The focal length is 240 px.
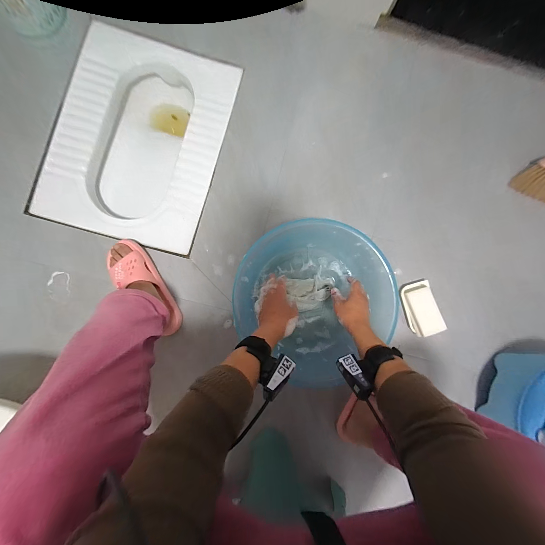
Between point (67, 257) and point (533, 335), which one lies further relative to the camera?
point (533, 335)

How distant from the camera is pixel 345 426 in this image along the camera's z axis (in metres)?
0.633

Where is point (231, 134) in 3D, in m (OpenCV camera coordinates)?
(-0.113, -0.385, 0.682)

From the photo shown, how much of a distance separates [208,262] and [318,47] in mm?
733

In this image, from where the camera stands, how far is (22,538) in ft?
0.629

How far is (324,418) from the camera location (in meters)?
0.667

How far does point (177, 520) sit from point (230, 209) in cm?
61.3

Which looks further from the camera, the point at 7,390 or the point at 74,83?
the point at 74,83

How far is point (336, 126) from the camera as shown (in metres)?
0.698

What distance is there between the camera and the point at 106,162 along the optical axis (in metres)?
0.714

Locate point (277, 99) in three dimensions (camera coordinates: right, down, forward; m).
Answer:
(0.013, -0.490, 0.693)

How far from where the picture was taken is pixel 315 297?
66.0 centimetres

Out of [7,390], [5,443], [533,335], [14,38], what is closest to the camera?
[5,443]

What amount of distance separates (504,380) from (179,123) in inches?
47.96

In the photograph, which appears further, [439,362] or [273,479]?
[439,362]

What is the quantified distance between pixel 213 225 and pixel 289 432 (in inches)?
22.91

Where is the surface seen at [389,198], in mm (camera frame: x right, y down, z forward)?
(337, -215, 707)

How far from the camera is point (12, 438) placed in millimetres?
228

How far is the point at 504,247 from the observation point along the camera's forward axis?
768 millimetres

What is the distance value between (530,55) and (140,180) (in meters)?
1.362

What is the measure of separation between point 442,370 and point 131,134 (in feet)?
3.724

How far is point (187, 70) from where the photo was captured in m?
0.703

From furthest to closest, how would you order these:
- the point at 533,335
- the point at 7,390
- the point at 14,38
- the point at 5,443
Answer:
1. the point at 533,335
2. the point at 14,38
3. the point at 7,390
4. the point at 5,443
